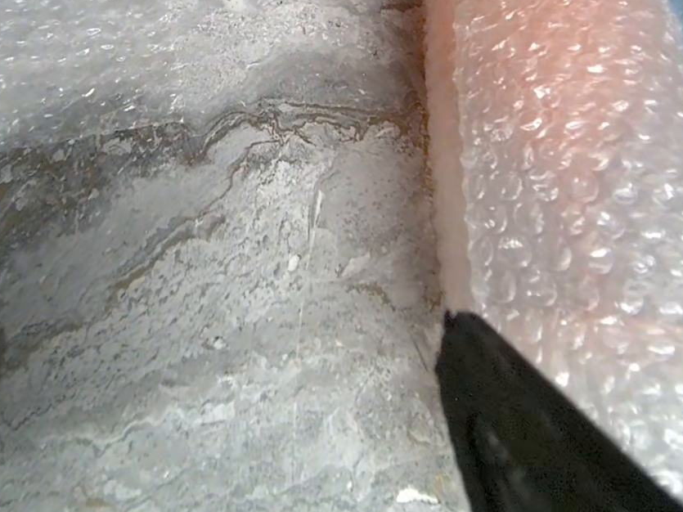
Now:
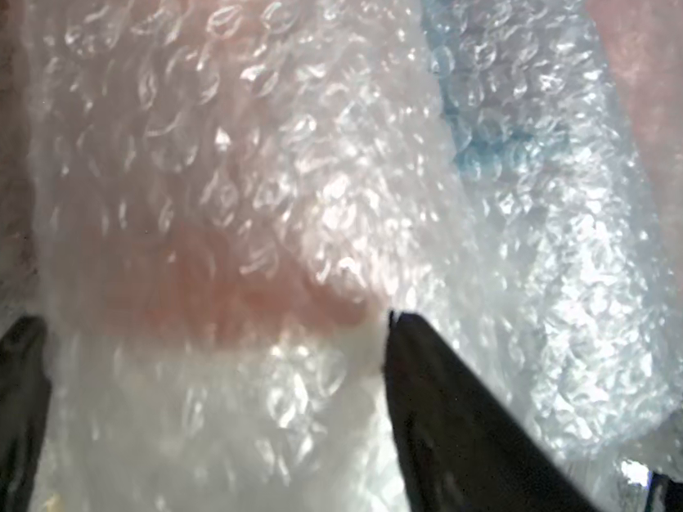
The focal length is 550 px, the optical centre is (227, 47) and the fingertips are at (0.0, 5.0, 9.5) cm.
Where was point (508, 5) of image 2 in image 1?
out of view
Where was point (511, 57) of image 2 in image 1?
out of view
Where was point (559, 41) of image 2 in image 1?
out of view
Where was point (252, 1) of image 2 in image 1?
[591, 122]
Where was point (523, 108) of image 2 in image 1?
out of view
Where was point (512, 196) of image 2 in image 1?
out of view
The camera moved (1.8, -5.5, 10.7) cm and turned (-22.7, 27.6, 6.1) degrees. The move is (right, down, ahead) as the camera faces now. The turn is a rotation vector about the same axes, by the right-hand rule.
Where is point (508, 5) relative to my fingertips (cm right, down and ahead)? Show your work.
Same point in image 1: out of view, so can't triangulate
Depth by eye: about 14.6 cm
Right of the camera = (x - centre x) * depth / focal length = (508 - 227) * 14.6 / 550 = 7.5 cm
Down from the camera = (y - centre y) * depth / focal length = (5 - 47) * 14.6 / 550 = -1.1 cm
From the fingertips = (right, down, depth) - fingertips = (7.5, -1.1, 14.6) - (0.0, 5.0, 9.5) = (7.5, -6.1, 5.1) cm
If I closed now, would that point be between the fingertips? no
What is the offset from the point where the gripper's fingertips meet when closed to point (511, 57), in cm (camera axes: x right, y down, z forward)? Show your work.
Same point in image 1: out of view, so can't triangulate
Depth by eye: about 14.4 cm
Right of the camera = (x - centre x) * depth / focal length = (511 - 227) * 14.4 / 550 = 7.4 cm
Down from the camera = (y - centre y) * depth / focal length = (57 - 47) * 14.4 / 550 = 0.3 cm
From the fingertips = (right, down, depth) - fingertips = (7.4, 0.3, 14.4) - (0.0, 5.0, 9.5) = (7.4, -4.7, 4.9) cm
If I closed now, would that point be between the fingertips? no
